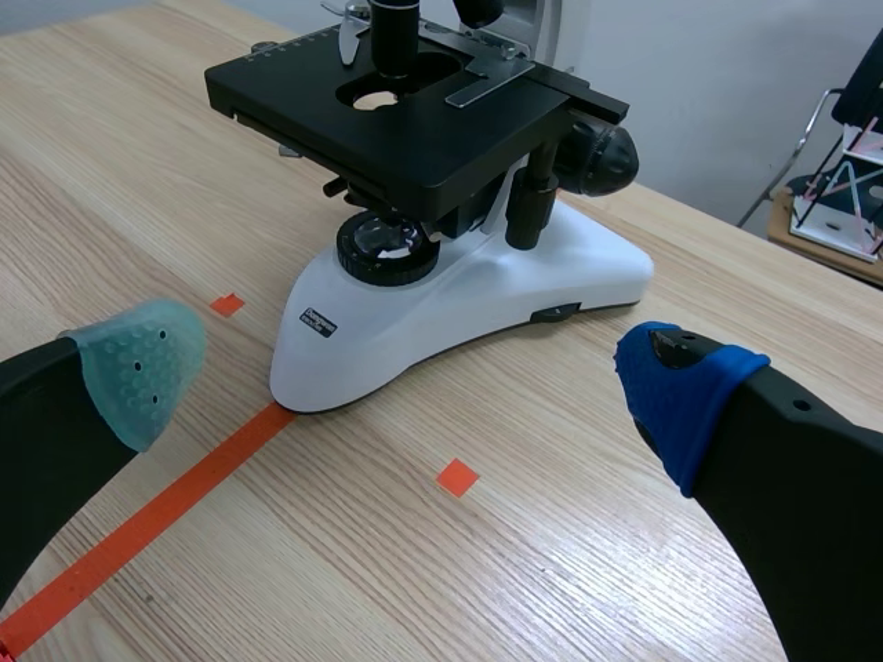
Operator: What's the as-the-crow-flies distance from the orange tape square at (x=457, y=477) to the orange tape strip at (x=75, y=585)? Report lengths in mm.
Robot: It's about 207 mm.
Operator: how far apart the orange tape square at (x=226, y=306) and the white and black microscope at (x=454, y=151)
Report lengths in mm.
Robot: Roughly 250 mm.
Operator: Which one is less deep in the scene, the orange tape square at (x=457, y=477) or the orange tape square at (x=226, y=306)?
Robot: The orange tape square at (x=457, y=477) is closer to the camera.
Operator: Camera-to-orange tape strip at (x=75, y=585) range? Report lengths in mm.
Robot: It's about 269 mm away.
